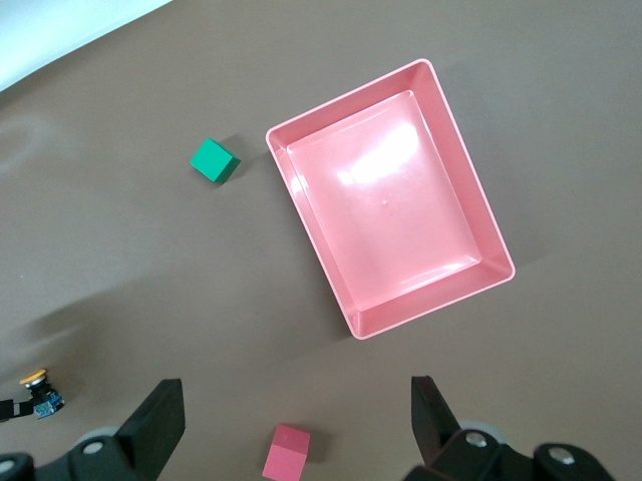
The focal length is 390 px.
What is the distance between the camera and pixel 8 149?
0.652 metres

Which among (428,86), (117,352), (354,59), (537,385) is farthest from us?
(117,352)

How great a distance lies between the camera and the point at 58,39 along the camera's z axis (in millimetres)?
622

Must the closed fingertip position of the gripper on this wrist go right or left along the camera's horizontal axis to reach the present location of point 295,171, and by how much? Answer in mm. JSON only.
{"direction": "left", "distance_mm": 34}

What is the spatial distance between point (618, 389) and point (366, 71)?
0.657m

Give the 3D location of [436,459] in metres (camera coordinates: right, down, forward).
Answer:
(0.029, 0.055, 0.097)

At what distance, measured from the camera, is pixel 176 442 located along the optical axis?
0.140 metres

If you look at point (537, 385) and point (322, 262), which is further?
point (537, 385)

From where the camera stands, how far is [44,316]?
26.89 inches

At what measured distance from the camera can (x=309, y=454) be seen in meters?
0.681

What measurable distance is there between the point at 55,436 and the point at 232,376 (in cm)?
36.0

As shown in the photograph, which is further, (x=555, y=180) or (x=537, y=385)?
(x=537, y=385)

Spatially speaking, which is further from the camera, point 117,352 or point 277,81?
point 117,352

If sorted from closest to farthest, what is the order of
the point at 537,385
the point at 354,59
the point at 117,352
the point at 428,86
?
the point at 428,86, the point at 354,59, the point at 537,385, the point at 117,352

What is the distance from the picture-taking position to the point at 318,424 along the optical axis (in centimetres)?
67.4

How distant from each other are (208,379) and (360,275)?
0.325 meters

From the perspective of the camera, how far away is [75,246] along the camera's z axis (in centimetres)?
66.4

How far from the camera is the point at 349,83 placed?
1.980ft

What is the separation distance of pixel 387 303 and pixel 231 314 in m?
0.264

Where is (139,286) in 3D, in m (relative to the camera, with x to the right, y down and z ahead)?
(-0.316, 0.076, 0.665)

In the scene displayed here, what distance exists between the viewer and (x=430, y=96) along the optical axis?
543mm

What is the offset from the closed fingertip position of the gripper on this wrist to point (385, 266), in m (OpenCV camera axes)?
(0.112, -0.021, 0.470)

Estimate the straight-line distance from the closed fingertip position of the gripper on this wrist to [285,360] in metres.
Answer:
0.523

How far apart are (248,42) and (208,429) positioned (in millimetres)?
660

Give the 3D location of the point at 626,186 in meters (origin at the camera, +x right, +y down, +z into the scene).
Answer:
(0.468, -0.085, 0.594)

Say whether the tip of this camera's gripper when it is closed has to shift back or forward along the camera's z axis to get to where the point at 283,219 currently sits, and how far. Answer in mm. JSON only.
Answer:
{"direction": "forward", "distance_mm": 472}

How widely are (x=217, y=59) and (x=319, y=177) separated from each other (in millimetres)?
248
